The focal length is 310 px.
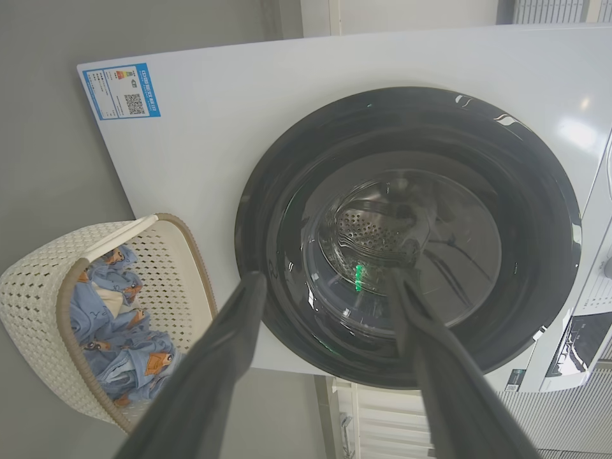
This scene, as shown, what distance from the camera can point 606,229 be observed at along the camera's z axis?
0.344 metres

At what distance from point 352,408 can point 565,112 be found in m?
1.846

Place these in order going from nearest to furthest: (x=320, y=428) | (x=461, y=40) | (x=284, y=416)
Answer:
1. (x=461, y=40)
2. (x=284, y=416)
3. (x=320, y=428)

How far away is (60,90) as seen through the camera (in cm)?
42.5

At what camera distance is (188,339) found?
0.563 metres

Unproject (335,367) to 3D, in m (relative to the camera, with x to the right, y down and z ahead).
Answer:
(0.049, 0.229, 0.519)

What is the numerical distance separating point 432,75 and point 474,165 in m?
0.114

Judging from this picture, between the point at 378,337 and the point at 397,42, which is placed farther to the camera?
the point at 378,337

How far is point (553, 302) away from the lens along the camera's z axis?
1.232 feet

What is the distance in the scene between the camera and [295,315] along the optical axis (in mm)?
500

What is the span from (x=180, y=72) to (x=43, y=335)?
325 millimetres

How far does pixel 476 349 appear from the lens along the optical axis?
1.479ft

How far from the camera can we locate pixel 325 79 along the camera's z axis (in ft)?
1.135

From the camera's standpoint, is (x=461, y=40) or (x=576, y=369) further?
(x=576, y=369)

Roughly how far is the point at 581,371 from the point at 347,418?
161.9 cm

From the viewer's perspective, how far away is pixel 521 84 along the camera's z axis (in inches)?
11.59

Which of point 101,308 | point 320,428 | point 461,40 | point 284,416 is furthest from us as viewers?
point 320,428

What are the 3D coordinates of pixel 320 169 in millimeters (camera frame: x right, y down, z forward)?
(18, -74, 385)

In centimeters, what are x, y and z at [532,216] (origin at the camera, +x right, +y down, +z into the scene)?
(26.9, -1.5, 34.6)

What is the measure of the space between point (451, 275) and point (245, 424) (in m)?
0.801

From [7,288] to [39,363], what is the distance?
8.8cm

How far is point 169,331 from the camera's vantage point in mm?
572
